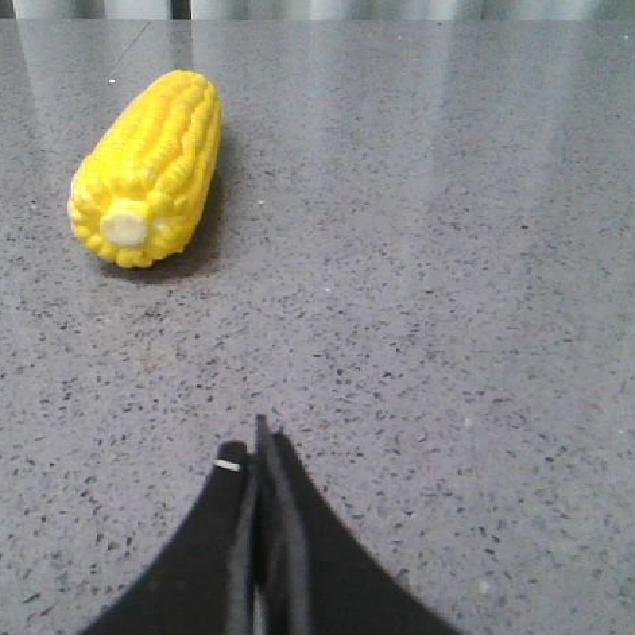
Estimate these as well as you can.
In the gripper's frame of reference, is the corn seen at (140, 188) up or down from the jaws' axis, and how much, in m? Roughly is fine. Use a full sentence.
The gripper's vertical error to the corn seen at (140, 188), expressed in its own frame, is 0.03 m up.
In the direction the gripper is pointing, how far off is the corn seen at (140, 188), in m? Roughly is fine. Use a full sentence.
The axial distance from the jaws to the corn seen at (140, 188) is 0.14 m.
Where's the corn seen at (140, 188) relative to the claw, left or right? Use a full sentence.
The corn seen at (140, 188) is positioned to the gripper's left.
